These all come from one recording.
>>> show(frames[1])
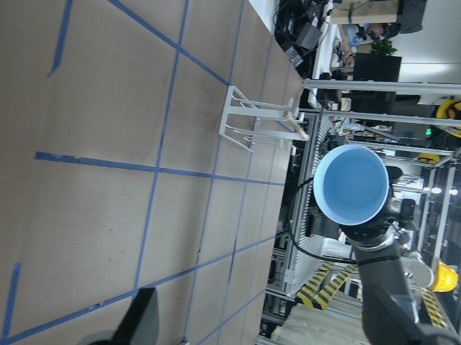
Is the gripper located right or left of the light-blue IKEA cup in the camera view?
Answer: left
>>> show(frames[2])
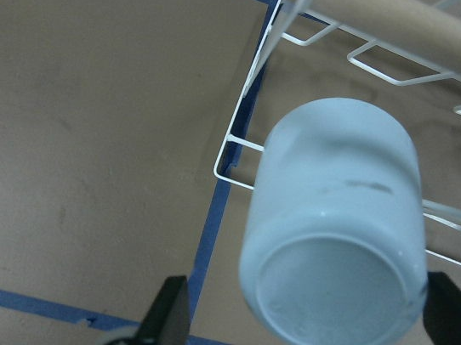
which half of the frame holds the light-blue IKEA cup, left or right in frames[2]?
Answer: right
